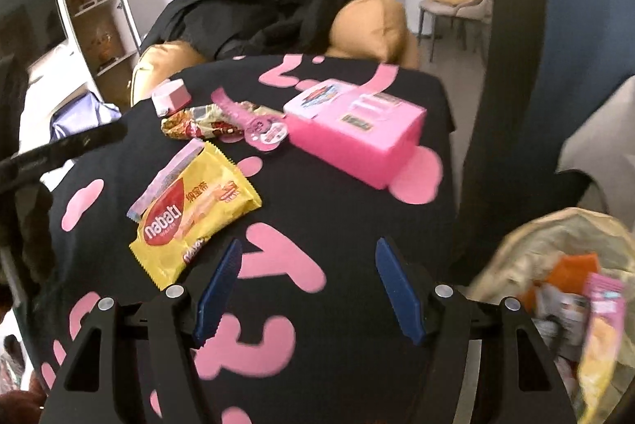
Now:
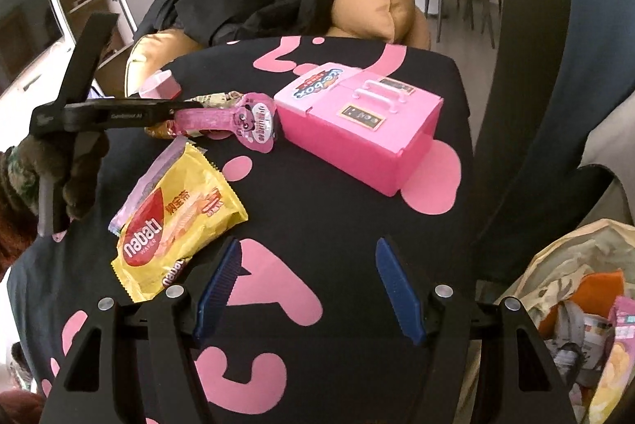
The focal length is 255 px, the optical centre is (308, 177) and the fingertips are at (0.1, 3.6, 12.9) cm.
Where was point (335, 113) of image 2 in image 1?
[335, 120]
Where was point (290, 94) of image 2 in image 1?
[297, 104]
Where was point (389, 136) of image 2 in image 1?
[379, 138]
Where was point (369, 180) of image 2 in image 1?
[362, 175]
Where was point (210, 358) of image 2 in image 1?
[224, 325]
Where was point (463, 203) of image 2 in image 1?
[445, 197]
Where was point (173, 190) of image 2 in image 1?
[193, 181]
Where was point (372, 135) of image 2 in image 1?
[365, 137]
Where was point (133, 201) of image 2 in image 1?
[153, 190]
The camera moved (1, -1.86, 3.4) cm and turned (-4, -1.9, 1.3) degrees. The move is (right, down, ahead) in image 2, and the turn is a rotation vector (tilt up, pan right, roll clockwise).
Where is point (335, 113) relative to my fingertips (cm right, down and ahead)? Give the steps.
Match in image 1: (335, 120)
Lens distortion: small
Corrected for the turn = (335, 120) rotated by (4, 1.9, -1.3) degrees = (343, 100)
Shift in y = 100 - 113 = -13 px
Pixels from centre = 100 - 177 = -77 px
Depth = (focal length * move down - pixels from centre * move ahead) / shift = (255 * (-1.86) - (-77) * 3.4) / (-13) = (-474.3 - (-261.8)) / (-13) = -212.5 / (-13) = 16.3 cm
Right of the camera = (x - centre x) * depth / focal length = (335 - 308) * 16.3 / 255 = 1.7 cm
Down from the camera = (y - centre y) * depth / focal length = (113 - 177) * 16.3 / 255 = -4.1 cm
From the fingertips = (right, down, depth) - fingertips = (1.7, -4.1, 16.3) - (0.1, 3.6, 12.9) = (1.6, -7.7, 3.4) cm
If I closed now, would that point be between the fingertips? no
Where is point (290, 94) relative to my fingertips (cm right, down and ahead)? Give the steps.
Match in image 1: (297, 104)
Lens distortion: too large to triangulate
Depth by eye: about 18.6 cm
Right of the camera: about -1.4 cm
Down from the camera: about -6.3 cm
From the fingertips = (right, down, depth) - fingertips = (-1.4, -6.3, 18.6) - (0.1, 3.6, 12.9) = (-1.5, -9.9, 5.7) cm
If I closed now, would that point be between the fingertips? no
